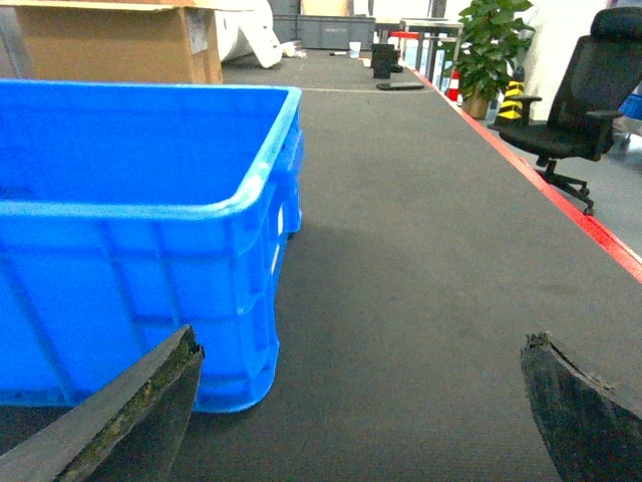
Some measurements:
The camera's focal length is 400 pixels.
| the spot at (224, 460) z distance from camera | 10 in. |
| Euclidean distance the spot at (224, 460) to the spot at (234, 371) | 2 in. |
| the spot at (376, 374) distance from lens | 13 in. |
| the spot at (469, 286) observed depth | 17 in. |
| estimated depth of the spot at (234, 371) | 11 in. |
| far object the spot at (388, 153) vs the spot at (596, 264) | The spot at (388, 153). |
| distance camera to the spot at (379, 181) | 28 in. |
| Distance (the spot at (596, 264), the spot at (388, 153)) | 18 in. |
